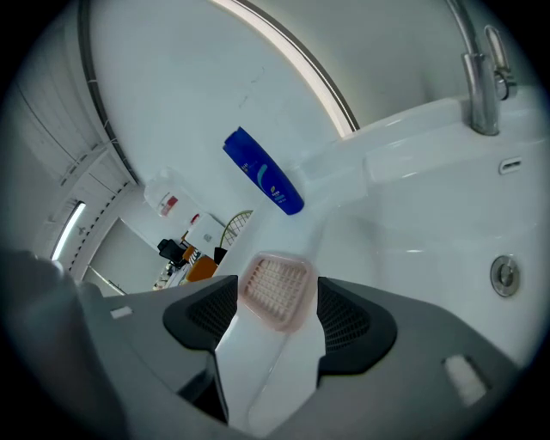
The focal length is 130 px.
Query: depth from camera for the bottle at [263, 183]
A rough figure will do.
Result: 218 mm
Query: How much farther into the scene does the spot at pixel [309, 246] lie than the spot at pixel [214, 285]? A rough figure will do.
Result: 116 mm
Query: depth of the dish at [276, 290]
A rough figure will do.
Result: 158 mm
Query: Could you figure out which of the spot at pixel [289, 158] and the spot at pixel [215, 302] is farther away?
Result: The spot at pixel [289, 158]
